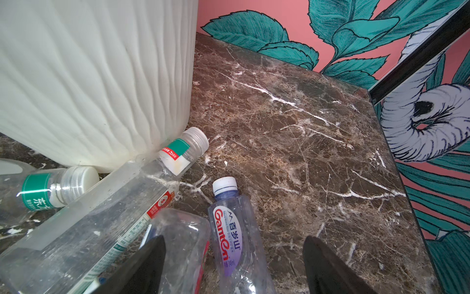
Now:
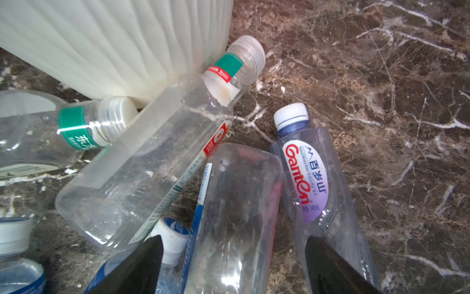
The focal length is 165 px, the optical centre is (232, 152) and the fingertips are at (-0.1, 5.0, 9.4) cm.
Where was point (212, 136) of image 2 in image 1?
[157, 201]
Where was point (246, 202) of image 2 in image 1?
[174, 261]
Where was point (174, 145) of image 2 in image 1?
[126, 206]
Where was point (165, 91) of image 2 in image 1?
[125, 164]
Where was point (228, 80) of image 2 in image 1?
[175, 158]
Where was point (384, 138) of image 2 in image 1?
[302, 203]
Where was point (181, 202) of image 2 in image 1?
[122, 263]
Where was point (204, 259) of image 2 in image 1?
out of view
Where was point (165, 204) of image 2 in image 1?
[104, 263]
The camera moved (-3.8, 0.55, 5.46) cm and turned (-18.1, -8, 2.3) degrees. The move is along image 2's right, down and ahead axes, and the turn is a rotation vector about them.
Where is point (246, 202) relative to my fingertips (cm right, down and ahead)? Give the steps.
In image 1: (174, 261)
Lens distortion: small
With the camera's turn undone = (174, 261) rotated by (18.1, 8, -2.3) degrees = (208, 196)
Parallax in x = 208 - 246 = -38 px
Pixels from centre = 208 - 232 = -24 px
Depth = (focal length * move right - pixels from centre * move ahead) / parallax = (165 * (-3.8) - (-24) * 5.46) / (-38) = (-627 - (-131.04)) / (-38) = -495.96 / (-38) = 13.1 cm
Right of the camera ≈ 1.1 cm
Down from the camera ≈ 3.7 cm
Offset = (right, down, depth) - fingertips = (1.1, 3.7, 13.1) - (-0.1, 5.0, 9.4) = (1.2, -1.3, 3.7) cm
Would the fingertips close on that exact spot? no
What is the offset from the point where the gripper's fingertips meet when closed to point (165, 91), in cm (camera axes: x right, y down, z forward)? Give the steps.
In image 1: (125, 164)
Lens distortion: small, but non-square pixels can throw off triangulation
Depth ≈ 13.4 cm
Right of the camera ≈ -5.5 cm
Down from the camera ≈ -4.6 cm
Offset = (right, down, depth) - fingertips = (-5.5, -4.6, 13.4) - (-0.1, 5.0, 9.4) = (-5.4, -9.6, 4.0) cm
Would the fingertips close on that exact spot? no
